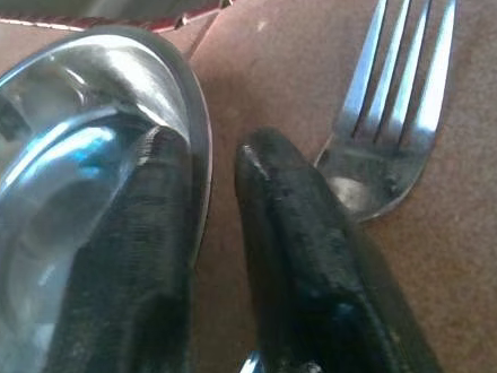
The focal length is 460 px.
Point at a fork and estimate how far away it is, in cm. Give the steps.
Position in the image: (371, 161)
Edges: (349, 84), (438, 119)
Span in pixels = sqrt((438 - 349)**2 + (119 - 84)**2) = 96 px
True span ~ 2.3 cm
Depth = focal length * true span / span in pixels = 460 * 2.3 / 96 = 11.0 cm
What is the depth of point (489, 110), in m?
0.10
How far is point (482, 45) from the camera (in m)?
0.11
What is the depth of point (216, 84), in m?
0.16
